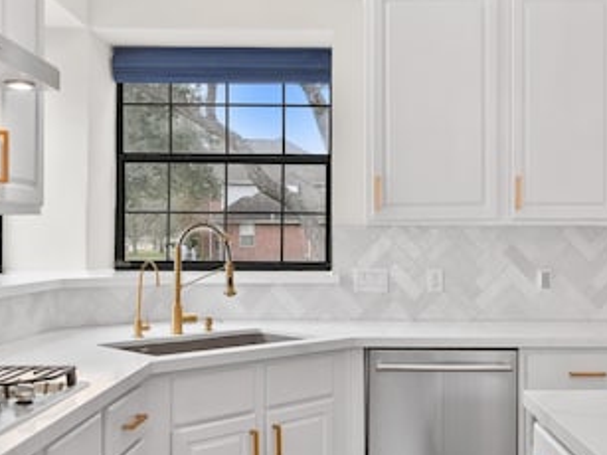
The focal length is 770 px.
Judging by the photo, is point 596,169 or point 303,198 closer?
point 596,169

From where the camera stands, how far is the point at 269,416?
2.76 metres

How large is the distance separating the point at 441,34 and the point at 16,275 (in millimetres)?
2070

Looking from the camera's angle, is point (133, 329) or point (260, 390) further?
point (133, 329)

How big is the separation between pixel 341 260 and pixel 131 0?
1.54 metres

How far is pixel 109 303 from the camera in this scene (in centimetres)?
359

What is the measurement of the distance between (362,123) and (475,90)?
586mm

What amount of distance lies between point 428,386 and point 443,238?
2.78 feet

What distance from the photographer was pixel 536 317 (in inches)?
140

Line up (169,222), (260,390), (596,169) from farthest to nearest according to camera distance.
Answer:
1. (169,222)
2. (596,169)
3. (260,390)

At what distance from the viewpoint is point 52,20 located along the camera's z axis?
3573 millimetres

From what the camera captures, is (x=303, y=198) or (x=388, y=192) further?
(x=303, y=198)

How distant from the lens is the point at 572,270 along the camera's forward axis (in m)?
3.58

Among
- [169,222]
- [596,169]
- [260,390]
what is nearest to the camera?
[260,390]

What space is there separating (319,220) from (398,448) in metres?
1.29

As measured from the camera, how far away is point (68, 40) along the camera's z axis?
3.68 meters

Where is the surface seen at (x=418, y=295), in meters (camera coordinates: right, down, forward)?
(0.54, 0.32, 3.60)

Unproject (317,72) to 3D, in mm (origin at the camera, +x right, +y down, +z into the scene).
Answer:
(74, -760, 3825)

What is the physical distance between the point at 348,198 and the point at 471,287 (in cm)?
72

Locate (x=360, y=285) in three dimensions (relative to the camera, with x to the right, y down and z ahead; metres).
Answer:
(0.27, 0.28, 3.61)

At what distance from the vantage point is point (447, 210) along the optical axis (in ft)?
10.7

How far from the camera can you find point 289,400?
9.27 ft

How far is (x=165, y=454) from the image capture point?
247 centimetres
